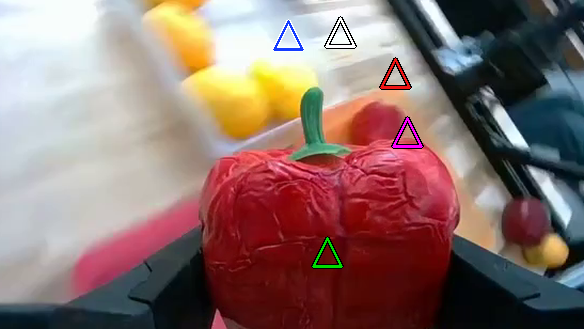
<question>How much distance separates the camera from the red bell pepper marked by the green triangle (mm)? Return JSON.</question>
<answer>{"answer_mm": 73}</answer>
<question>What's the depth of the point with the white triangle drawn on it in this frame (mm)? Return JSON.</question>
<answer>{"answer_mm": 576}</answer>
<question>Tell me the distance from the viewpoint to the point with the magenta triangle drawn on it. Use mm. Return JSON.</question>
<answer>{"answer_mm": 565}</answer>
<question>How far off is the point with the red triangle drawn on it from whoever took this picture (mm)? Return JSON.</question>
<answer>{"answer_mm": 618}</answer>
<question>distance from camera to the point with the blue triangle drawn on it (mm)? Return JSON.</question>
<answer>{"answer_mm": 507}</answer>
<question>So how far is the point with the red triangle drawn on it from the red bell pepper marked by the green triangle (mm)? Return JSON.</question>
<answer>{"answer_mm": 600}</answer>
